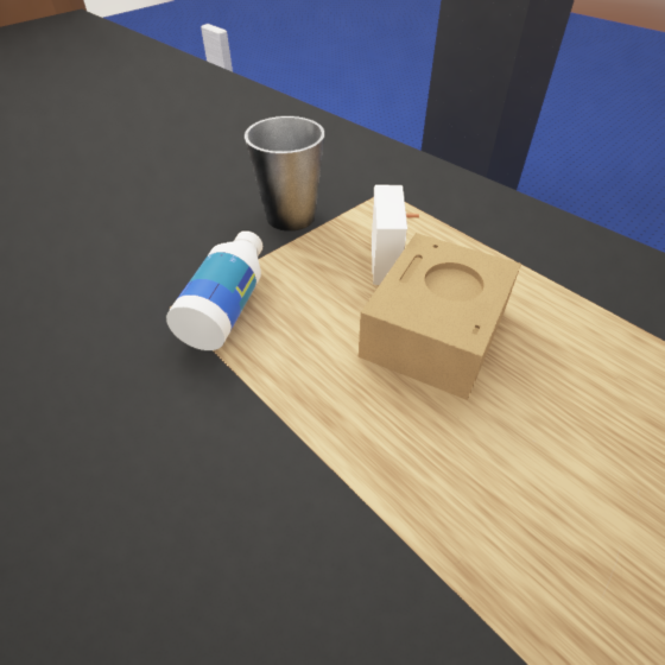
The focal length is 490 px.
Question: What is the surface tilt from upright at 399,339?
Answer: about 0°

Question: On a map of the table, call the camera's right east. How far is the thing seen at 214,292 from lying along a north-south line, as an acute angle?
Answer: about 15°

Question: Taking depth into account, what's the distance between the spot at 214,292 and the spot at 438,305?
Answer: about 8 in

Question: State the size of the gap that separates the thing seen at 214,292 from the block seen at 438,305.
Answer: about 5 in

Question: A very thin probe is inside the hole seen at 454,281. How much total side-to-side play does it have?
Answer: about 2 in

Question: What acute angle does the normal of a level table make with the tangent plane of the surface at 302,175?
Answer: about 7°

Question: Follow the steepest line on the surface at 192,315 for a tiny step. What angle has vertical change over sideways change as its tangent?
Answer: about 89°

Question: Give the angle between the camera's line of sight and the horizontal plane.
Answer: about 47°

